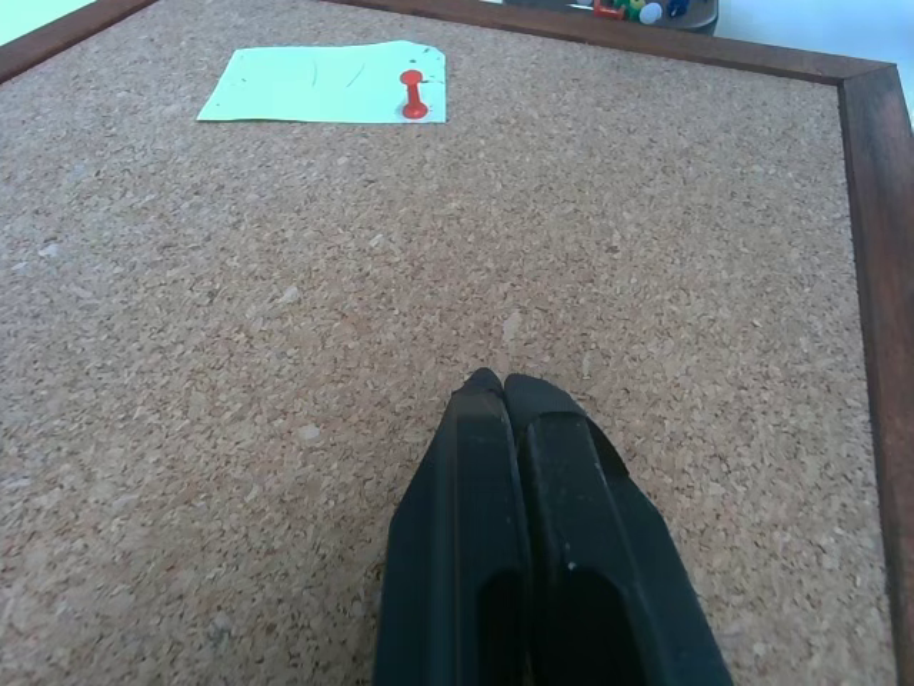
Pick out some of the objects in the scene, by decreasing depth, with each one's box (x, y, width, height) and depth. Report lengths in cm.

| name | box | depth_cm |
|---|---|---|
| green paper piece | [197, 41, 249, 82] | 18.5 |
| red push pin | [400, 70, 28, 50] | 17.5 |
| framed cork board | [0, 0, 914, 683] | 11.4 |

